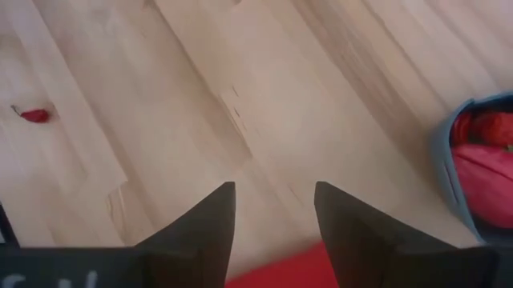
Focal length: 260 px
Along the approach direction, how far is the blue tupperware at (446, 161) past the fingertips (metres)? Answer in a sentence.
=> For the fingertips to be even with the blue tupperware at (446, 161), the arm must advance 0.053 meters.
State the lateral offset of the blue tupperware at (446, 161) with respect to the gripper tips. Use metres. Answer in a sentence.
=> The TCP must translate sideways to align with the blue tupperware at (446, 161), by 0.111 meters to the right.
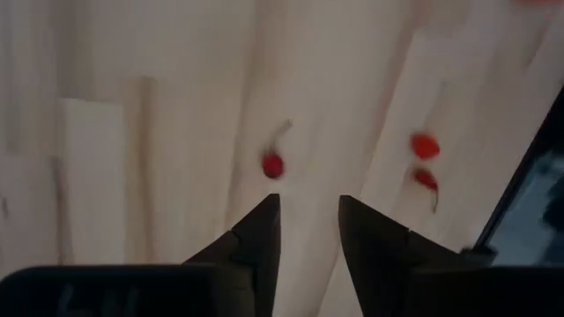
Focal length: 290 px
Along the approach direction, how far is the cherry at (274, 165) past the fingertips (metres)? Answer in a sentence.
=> For the fingertips to be even with the cherry at (274, 165), the arm must advance 0.143 meters.
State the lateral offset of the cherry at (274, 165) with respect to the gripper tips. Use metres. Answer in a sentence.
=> The TCP must translate sideways to align with the cherry at (274, 165), by 0.019 meters to the left.
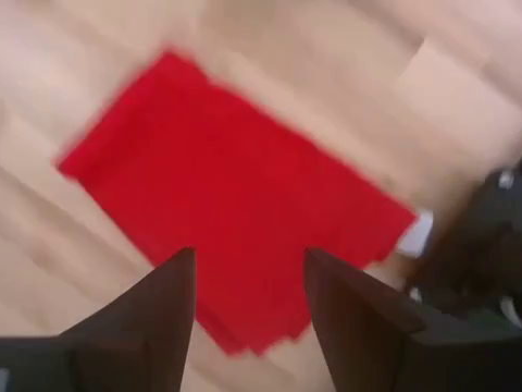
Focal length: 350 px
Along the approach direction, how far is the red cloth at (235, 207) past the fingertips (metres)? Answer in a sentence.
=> For the fingertips to be even with the red cloth, the arm must advance 0.152 meters.
